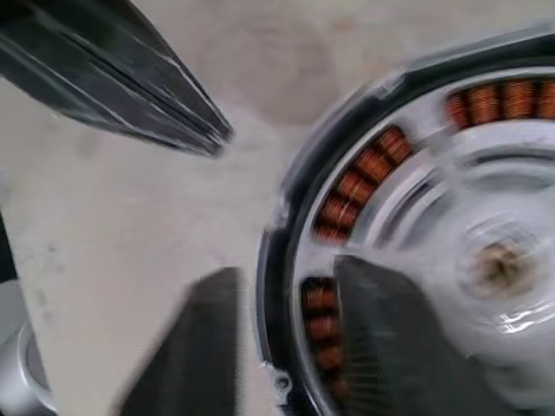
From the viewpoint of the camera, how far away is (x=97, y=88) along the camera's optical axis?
0.118 m

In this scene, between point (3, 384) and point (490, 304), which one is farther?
point (3, 384)

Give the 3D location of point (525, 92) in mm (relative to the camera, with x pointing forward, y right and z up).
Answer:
(106, 46, 22)

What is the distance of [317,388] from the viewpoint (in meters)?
0.105

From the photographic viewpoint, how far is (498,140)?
11.0 cm

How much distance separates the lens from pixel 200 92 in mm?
125

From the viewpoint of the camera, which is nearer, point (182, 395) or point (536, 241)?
point (182, 395)

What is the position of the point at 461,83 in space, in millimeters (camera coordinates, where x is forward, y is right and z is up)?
(110, 36, 24)

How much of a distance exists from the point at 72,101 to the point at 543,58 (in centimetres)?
9.5

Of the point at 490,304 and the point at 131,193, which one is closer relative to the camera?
the point at 490,304

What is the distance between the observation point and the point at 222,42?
0.702ft

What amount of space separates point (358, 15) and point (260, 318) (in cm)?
11.5

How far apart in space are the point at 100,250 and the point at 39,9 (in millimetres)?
120

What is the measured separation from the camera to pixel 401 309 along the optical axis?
0.077 meters

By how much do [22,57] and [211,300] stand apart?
0.243ft

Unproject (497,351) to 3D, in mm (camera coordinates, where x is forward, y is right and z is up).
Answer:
(106, 42, -28)

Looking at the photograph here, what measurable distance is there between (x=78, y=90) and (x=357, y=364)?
8.3 cm

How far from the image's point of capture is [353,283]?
0.083m

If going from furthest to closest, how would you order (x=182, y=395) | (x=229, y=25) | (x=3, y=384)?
(x=3, y=384), (x=229, y=25), (x=182, y=395)

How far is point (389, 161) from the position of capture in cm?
11.4

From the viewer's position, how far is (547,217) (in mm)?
112

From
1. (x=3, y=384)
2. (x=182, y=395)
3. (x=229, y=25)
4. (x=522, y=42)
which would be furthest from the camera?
(x=3, y=384)
